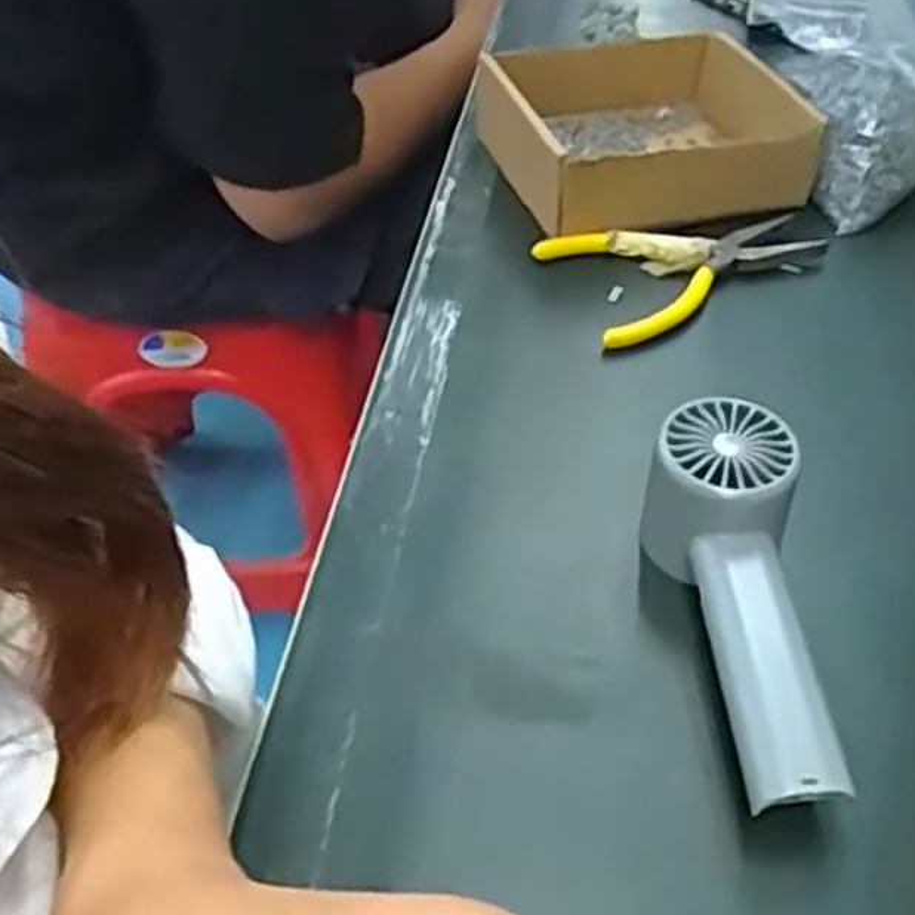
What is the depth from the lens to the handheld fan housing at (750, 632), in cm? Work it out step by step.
Edges: (700, 398), (766, 812)
Actual size across the line of sight ~ 14.9 cm
Size in the image = sqrt((766 - 700)**2 + (812 - 398)**2) = 419 px
Focal length ~ 1050 px
Distance from the camera = focal length * actual size / size in the image = 1050 * 14.9 / 419 = 37.3 cm
